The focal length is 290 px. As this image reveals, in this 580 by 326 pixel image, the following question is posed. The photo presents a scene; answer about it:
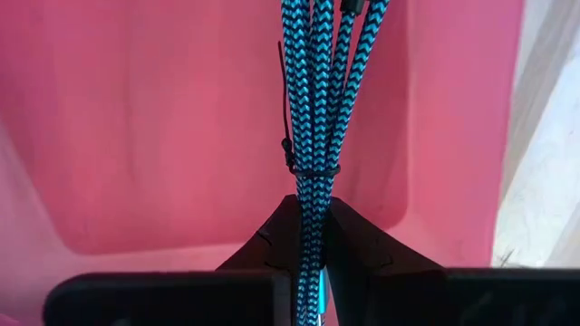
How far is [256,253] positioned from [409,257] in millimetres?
33

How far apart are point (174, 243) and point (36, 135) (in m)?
0.10

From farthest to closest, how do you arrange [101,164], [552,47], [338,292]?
[101,164], [552,47], [338,292]

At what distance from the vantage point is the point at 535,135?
16.4 centimetres

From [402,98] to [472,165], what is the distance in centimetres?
6.1

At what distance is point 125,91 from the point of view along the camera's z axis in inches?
6.44

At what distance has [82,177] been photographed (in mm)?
185

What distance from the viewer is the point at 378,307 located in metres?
0.06

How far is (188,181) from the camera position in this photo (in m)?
0.18

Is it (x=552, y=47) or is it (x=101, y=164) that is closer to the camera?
(x=552, y=47)

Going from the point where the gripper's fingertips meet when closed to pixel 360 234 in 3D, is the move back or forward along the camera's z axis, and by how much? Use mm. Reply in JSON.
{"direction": "back", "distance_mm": 34}

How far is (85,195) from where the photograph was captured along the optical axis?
0.19 meters

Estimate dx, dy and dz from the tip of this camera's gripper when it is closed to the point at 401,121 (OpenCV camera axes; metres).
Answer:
(0.051, -0.040, 0.054)

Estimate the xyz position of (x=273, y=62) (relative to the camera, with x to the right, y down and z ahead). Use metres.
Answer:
(-0.009, -0.052, 0.155)

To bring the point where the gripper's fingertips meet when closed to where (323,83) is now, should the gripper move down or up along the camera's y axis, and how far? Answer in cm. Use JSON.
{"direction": "up", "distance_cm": 3.9}

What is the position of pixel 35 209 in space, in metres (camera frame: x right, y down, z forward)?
(-0.169, 0.032, 0.195)

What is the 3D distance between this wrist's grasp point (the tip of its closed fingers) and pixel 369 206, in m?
0.08

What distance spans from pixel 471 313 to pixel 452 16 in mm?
152

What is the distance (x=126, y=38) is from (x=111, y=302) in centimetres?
15.9

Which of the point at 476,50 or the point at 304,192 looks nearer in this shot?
the point at 304,192

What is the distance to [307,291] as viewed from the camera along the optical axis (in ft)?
0.30

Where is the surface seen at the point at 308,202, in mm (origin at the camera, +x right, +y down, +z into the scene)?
(5, 12, 87)

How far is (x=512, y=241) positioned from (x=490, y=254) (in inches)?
0.61

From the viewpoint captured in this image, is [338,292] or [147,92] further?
[147,92]

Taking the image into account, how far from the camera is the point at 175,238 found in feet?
0.65

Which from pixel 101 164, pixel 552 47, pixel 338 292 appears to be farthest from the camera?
pixel 101 164

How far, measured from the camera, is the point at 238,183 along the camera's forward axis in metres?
0.18
